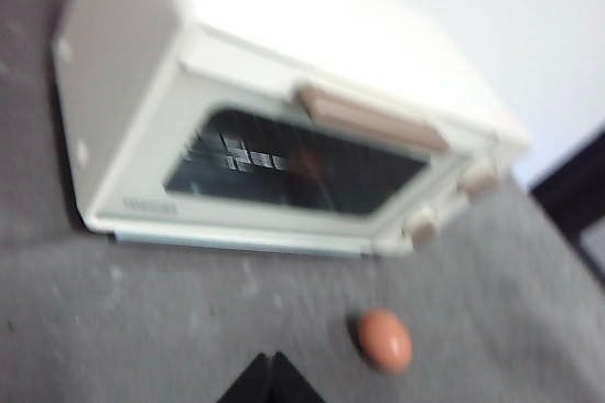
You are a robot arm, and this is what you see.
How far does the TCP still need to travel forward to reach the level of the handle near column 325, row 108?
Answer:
20.1 cm
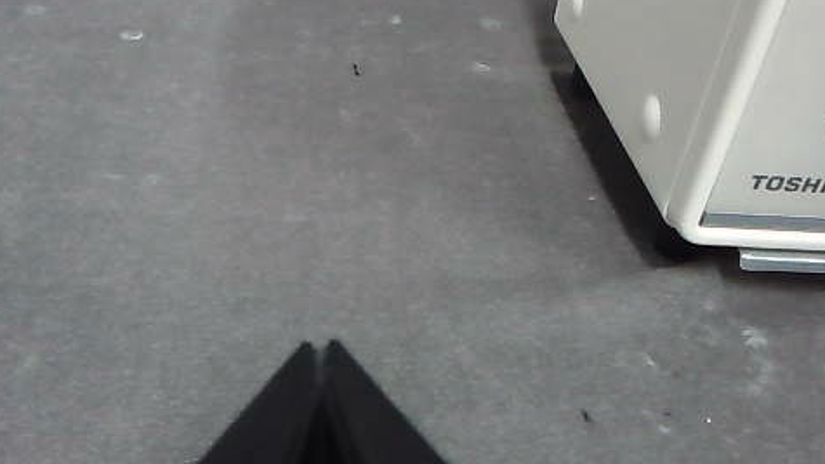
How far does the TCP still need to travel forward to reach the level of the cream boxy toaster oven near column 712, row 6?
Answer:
17.5 cm
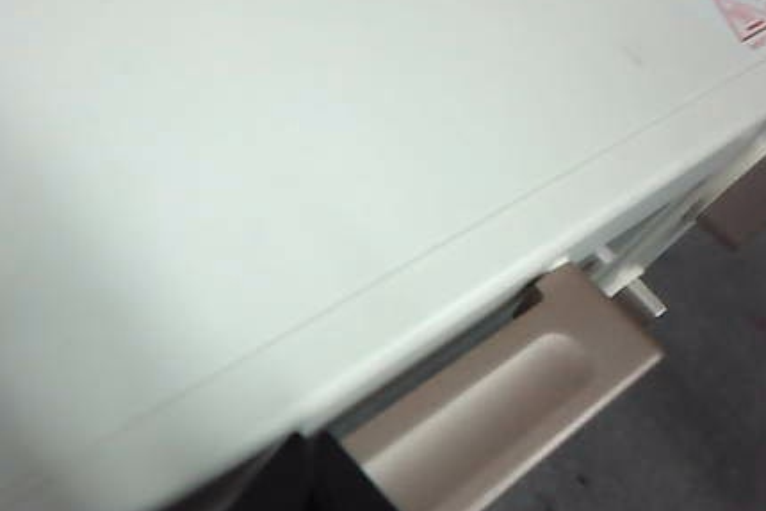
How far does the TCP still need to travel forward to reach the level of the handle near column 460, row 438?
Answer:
1.5 cm
